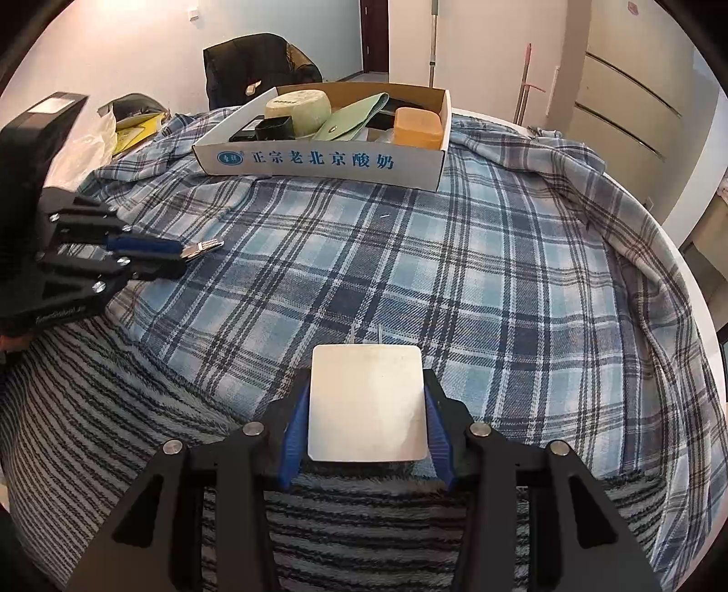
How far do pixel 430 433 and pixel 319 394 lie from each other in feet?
0.14

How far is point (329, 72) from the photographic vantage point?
250.4 centimetres

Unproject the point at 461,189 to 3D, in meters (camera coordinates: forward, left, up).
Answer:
(0.207, -0.081, 0.094)

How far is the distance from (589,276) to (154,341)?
0.979 feet

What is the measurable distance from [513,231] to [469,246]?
0.04m

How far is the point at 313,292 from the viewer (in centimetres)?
15.6

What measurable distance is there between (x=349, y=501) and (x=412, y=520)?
2.3 centimetres

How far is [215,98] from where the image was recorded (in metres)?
1.03

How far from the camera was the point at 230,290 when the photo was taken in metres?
0.16

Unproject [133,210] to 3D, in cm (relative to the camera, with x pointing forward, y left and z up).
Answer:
(20.9, 24.3, 9.9)

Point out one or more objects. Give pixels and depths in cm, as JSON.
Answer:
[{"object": "white charger", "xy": [367, 404], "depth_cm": 9.9}]

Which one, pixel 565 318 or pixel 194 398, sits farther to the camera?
pixel 565 318

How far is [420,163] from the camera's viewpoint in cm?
18.3

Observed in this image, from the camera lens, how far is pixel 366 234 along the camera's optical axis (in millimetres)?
179

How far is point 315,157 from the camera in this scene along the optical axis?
0.650 ft

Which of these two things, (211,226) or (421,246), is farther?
(211,226)

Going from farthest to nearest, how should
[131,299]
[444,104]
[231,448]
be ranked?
[444,104], [131,299], [231,448]

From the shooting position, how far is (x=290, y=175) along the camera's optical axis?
0.716 ft
